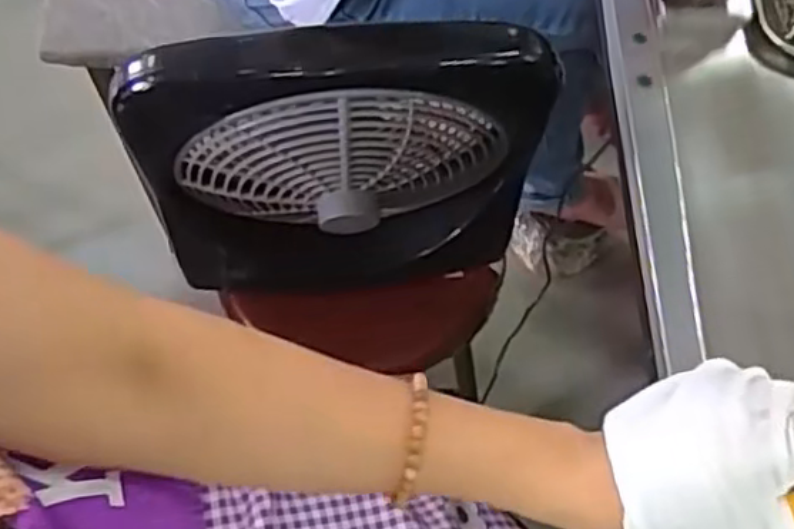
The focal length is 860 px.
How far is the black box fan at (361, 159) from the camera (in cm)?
67.0
